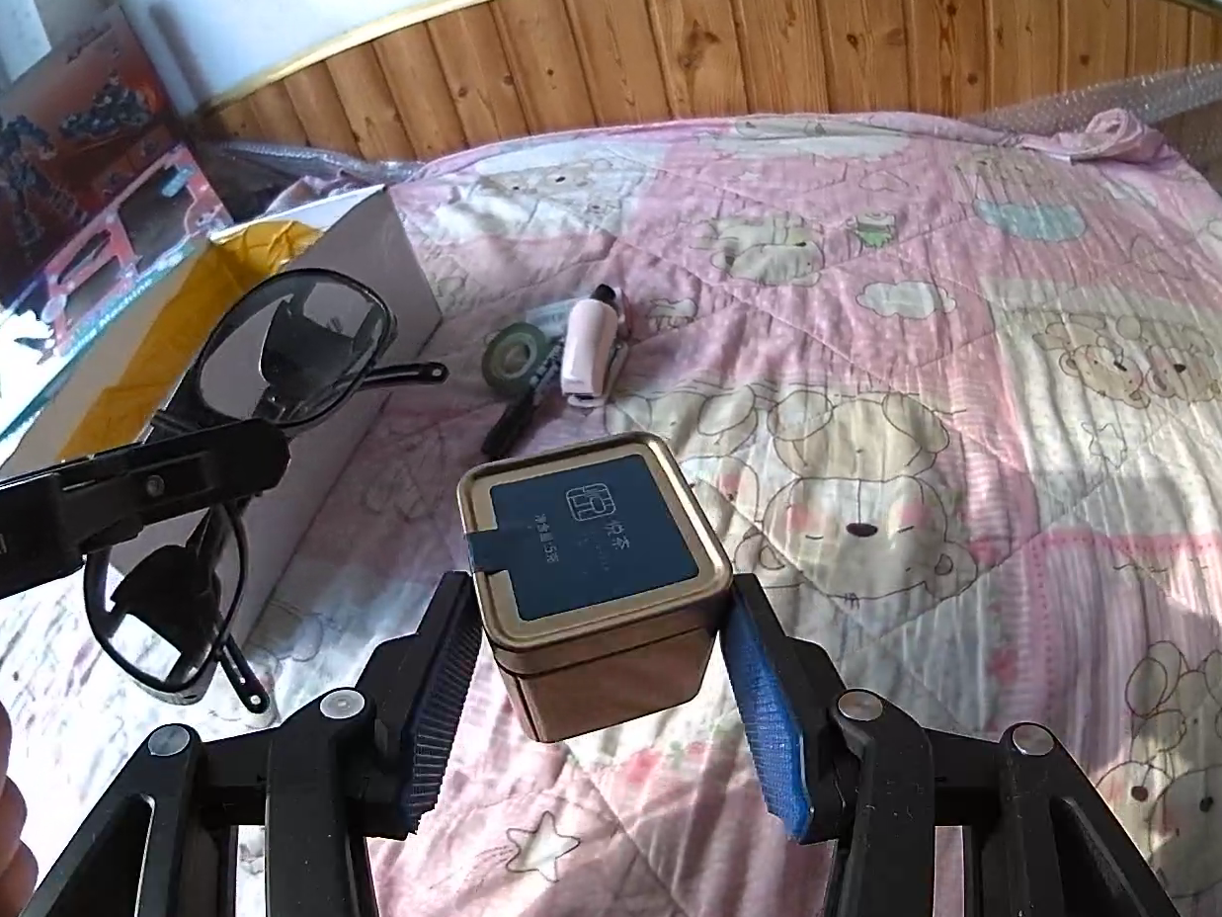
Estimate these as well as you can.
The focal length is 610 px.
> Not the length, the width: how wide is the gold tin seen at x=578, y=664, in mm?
47
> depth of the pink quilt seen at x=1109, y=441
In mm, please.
240
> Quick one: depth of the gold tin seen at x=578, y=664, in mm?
109
